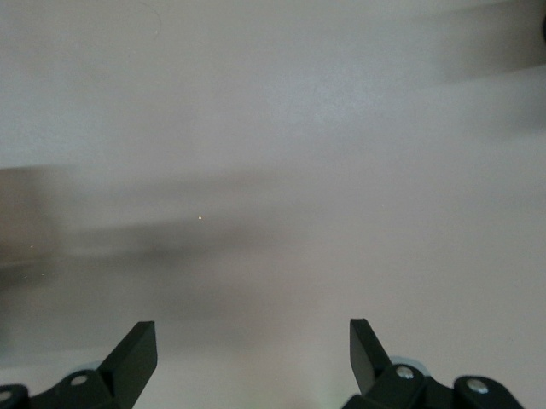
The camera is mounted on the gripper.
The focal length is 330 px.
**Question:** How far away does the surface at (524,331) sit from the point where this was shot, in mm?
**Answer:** About 591 millimetres.

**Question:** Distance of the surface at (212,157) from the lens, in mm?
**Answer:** About 540 millimetres.

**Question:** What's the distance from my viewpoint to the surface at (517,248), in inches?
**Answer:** About 21.9 inches.

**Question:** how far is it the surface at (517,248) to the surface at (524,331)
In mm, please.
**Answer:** About 162 millimetres.

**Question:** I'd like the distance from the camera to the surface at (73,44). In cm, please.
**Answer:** About 50.8 centimetres.

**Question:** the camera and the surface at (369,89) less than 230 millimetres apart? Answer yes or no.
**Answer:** No.

